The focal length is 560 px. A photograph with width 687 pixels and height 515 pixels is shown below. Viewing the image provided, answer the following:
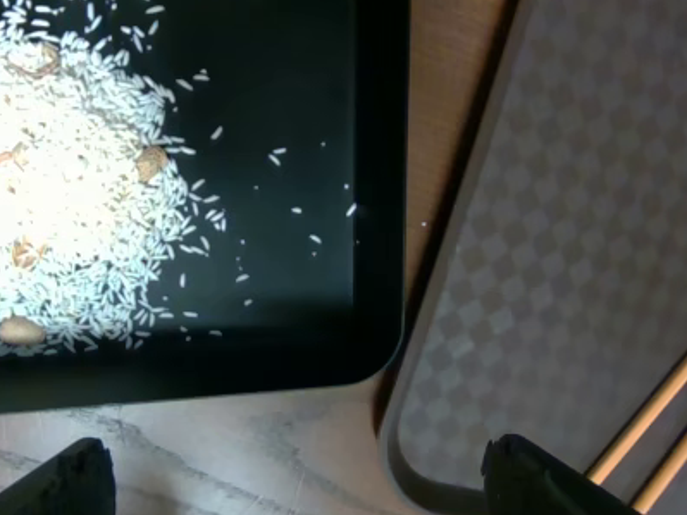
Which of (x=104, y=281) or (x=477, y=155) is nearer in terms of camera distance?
(x=104, y=281)

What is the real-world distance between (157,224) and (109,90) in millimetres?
59

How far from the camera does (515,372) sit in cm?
30.1

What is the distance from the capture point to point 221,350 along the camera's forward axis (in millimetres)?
256

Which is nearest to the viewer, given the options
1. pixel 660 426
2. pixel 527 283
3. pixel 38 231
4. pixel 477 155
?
pixel 38 231

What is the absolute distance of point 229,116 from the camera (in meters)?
0.24

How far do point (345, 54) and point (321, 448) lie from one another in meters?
0.19

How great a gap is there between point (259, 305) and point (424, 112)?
119 mm

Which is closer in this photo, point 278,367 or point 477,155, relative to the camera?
point 278,367

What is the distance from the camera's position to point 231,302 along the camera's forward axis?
0.837ft

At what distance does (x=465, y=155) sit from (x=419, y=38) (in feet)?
0.19

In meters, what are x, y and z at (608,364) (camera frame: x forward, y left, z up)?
(0.315, -0.143, -0.058)

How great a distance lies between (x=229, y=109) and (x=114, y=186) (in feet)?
0.20

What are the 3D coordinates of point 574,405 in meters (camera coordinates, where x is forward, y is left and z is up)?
(0.314, -0.125, -0.081)

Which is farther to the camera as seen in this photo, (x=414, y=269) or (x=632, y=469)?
(x=632, y=469)

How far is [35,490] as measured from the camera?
0.07 m

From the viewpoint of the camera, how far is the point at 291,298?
0.26 m

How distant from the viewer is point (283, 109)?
248mm

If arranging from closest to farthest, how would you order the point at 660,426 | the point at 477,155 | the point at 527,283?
the point at 477,155, the point at 527,283, the point at 660,426

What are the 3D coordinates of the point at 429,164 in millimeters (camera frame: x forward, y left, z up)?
(273, -40, 44)

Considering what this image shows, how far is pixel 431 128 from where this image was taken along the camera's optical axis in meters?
0.27

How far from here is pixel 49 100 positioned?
0.725 feet

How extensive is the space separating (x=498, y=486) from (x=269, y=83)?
0.20 metres
